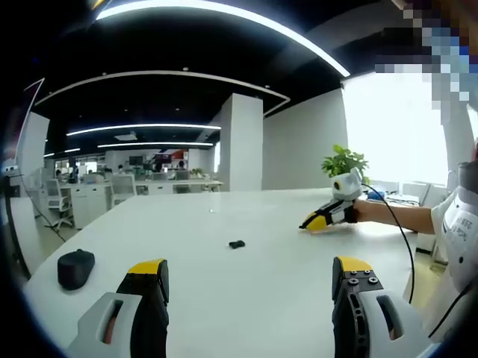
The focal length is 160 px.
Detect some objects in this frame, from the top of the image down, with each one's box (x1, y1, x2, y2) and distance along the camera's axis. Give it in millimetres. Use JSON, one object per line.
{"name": "green potted plant", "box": [321, 145, 369, 183], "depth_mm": 941}
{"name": "green potted plant", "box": [190, 168, 204, 178], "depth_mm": 4852}
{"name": "white office chair", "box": [152, 172, 169, 181], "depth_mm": 4027}
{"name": "white office chair", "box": [111, 175, 137, 207], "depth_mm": 1876}
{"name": "white cabinet", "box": [148, 182, 173, 195], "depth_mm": 2175}

